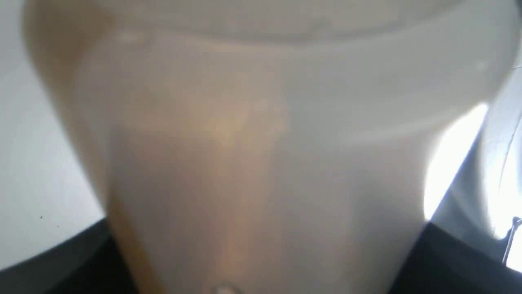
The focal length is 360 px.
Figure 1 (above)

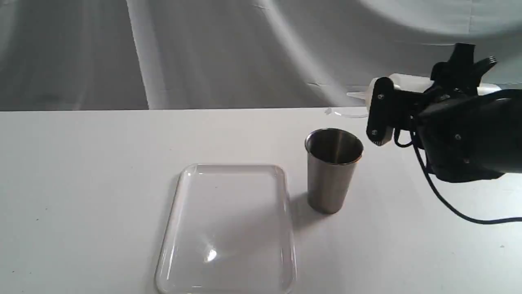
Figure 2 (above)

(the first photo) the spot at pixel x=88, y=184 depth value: 12.1 inches
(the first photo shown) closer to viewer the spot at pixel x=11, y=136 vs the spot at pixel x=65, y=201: The spot at pixel x=11, y=136
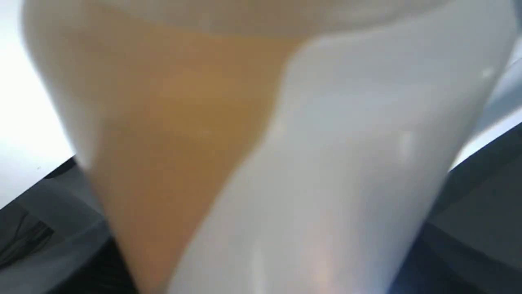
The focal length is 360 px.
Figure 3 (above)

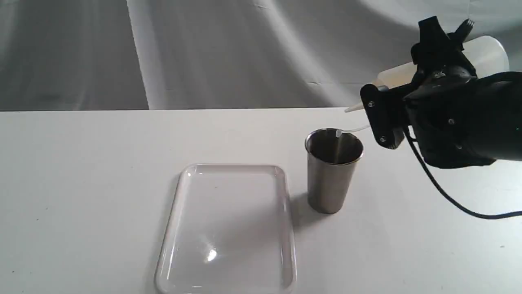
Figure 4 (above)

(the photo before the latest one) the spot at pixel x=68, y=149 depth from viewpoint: 18.5 inches
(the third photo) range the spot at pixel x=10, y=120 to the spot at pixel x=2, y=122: 0.3 inches
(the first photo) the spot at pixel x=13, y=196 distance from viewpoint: 9.7 inches
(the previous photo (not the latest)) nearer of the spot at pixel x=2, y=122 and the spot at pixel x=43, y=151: The spot at pixel x=2, y=122
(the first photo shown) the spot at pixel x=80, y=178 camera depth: 11.8 inches
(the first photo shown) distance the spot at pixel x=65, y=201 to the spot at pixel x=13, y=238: 1.8 inches
